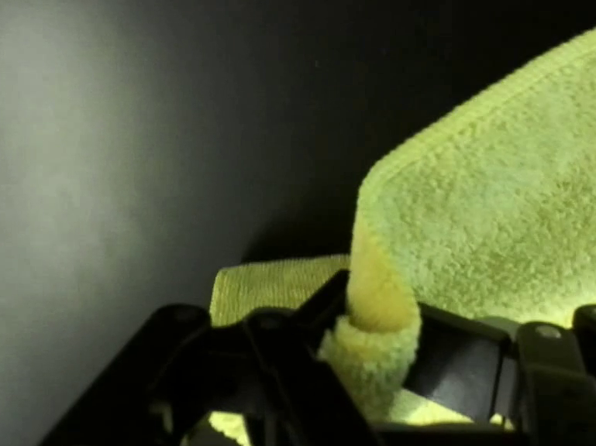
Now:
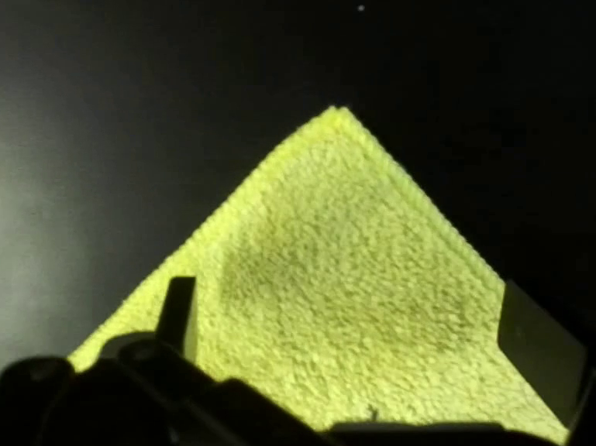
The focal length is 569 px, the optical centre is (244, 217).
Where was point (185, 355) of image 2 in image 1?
on the gripper
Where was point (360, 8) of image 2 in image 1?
out of view
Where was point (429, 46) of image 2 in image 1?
out of view
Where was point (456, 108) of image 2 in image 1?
out of view
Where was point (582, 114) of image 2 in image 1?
out of view
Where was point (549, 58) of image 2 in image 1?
out of view
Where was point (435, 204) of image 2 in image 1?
out of view
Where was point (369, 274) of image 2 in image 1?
out of view
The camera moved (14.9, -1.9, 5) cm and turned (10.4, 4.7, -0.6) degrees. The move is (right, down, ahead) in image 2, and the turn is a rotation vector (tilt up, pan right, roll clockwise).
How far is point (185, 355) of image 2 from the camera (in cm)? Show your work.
In image 1: it moves with the camera, so can't triangulate
Depth ≈ 12.7 cm
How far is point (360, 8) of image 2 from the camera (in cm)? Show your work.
In image 1: out of view, so can't triangulate
Depth ≈ 15.7 cm
